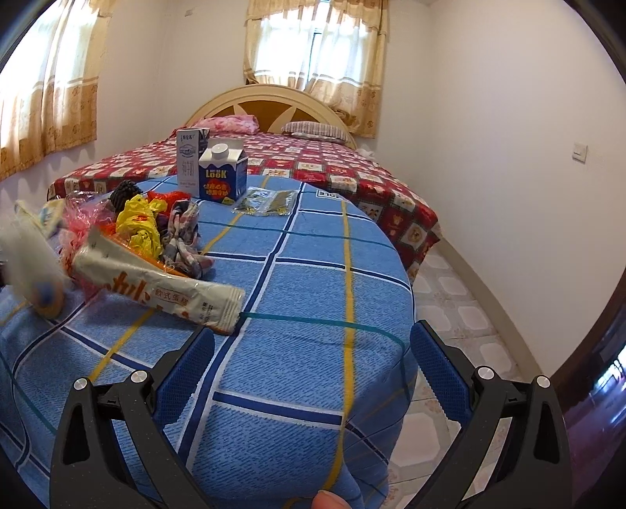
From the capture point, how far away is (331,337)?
16.7cm

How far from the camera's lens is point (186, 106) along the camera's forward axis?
7.047 feet

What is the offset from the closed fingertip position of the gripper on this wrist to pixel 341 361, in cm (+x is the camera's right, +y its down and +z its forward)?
(2.0, 3.2, 1.8)

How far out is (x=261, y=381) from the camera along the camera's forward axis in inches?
4.99

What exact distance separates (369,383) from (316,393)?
0.117ft

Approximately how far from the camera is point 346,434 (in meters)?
0.108

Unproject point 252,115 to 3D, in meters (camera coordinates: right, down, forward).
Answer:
(-0.616, -1.521, 2.230)

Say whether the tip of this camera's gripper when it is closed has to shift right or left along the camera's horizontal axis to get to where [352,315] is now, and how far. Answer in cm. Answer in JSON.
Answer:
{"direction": "right", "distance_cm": 3.3}

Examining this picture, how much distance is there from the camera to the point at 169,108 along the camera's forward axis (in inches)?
83.79

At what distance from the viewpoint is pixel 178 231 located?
22.7 cm

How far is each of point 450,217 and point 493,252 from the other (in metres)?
0.577

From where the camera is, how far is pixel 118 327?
0.140m

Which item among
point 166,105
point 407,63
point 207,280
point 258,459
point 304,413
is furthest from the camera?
point 166,105

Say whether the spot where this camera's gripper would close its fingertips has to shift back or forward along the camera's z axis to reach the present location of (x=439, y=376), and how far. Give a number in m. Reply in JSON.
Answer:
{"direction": "back", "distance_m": 0.053}

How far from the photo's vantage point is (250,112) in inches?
87.43

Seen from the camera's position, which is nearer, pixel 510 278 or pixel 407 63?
pixel 510 278

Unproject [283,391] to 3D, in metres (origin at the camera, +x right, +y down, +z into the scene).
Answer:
(-0.015, 0.077, 0.123)

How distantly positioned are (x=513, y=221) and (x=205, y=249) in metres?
1.533

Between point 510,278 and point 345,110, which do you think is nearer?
point 510,278

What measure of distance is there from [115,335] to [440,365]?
208 mm

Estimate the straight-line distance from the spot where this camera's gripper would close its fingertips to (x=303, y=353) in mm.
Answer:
36

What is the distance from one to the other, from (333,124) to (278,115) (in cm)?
59.8

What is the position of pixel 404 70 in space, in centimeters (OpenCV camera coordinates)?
(105.2, -207.3, 194.3)

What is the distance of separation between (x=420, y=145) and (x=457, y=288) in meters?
1.621

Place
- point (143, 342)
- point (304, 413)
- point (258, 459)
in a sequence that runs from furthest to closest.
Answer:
point (143, 342), point (304, 413), point (258, 459)

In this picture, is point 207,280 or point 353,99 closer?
point 207,280

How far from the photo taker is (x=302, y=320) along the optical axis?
18.0 cm
